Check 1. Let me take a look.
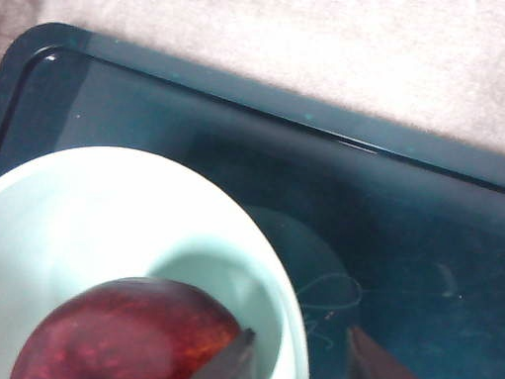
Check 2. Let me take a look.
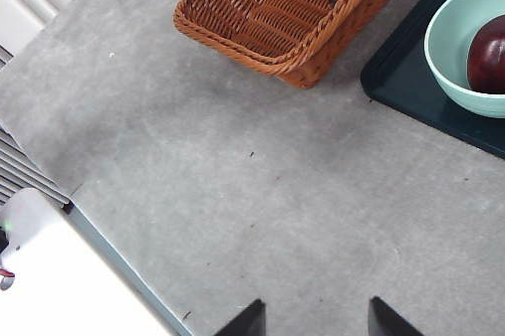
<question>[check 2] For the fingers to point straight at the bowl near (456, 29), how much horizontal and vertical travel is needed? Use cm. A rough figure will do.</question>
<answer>right by 11cm and up by 7cm</answer>
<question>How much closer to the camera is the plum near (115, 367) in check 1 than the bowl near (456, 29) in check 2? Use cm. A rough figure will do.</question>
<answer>26cm</answer>
